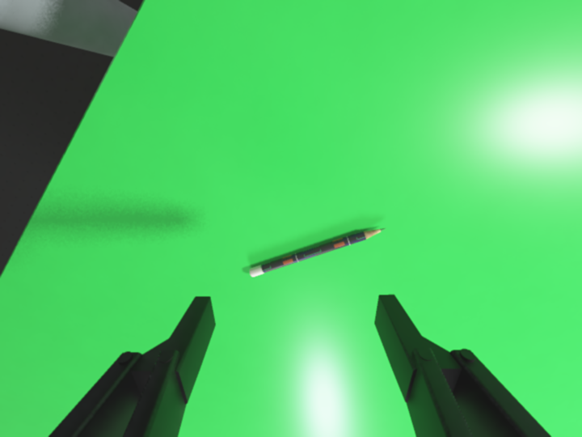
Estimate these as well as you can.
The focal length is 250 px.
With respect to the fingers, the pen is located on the right.
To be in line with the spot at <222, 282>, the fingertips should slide 74 millimeters left.
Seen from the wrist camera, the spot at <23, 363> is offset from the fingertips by 345 millimeters left.
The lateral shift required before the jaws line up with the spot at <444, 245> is 145 millimeters right.
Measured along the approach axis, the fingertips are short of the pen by 103 millimeters.
